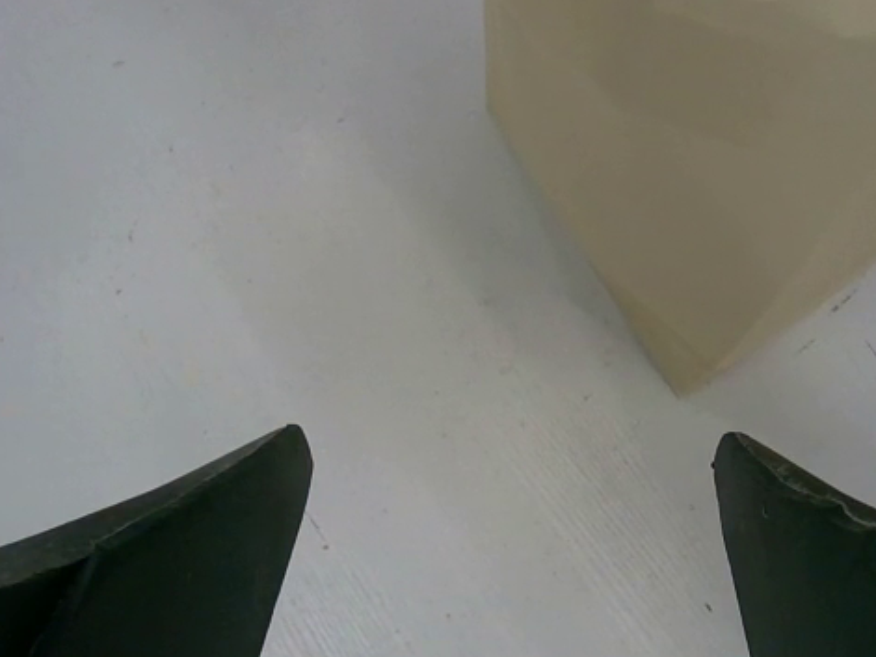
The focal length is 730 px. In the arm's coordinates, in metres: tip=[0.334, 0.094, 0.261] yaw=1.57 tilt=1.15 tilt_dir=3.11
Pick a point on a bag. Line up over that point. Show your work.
Bag: pixel (737, 134)
Spot straight below the gripper: (497, 520)
Gap right in the picture ≈ 0.063 m
Gap up in the picture ≈ 0.094 m
Picture right, in the arm's axes = (cos(yaw), sin(yaw)) = (cos(1.57), sin(1.57)) = (0.001, 1.000)
Picture up, in the arm's axes = (-sin(yaw), cos(yaw)) = (-1.000, 0.001)
Move = gap right * picture right + gap up * picture up = 0.063 * (0.001, 1.000) + 0.094 * (-1.000, 0.001) = (-0.094, 0.063) m
Target = tip + move = (0.334, 0.094) + (-0.094, 0.063) = (0.240, 0.157) m
Length of the move = sqrt((-0.094)^2 + 0.063^2) = 0.113 m
Lined up before the move (within 0.02 m)? 0.113 >= 0.02, so no
